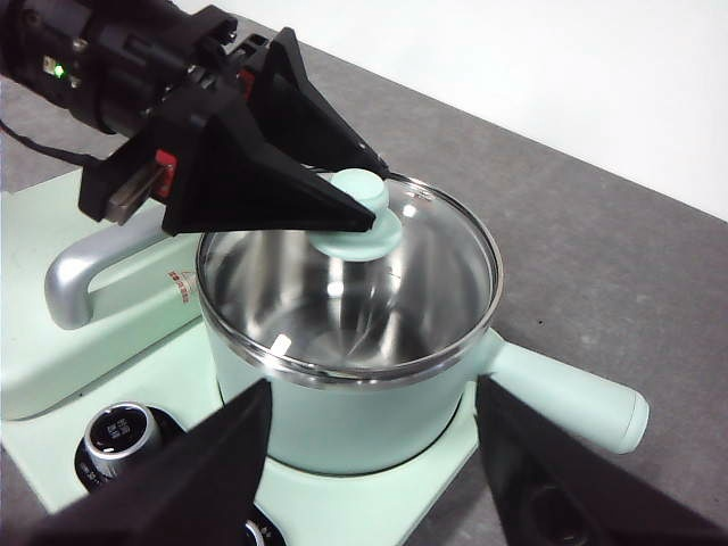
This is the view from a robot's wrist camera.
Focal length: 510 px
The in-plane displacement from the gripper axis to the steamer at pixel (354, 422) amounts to 0.4 inches to the left and 3.1 inches down.
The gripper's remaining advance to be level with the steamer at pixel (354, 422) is 3.7 inches.
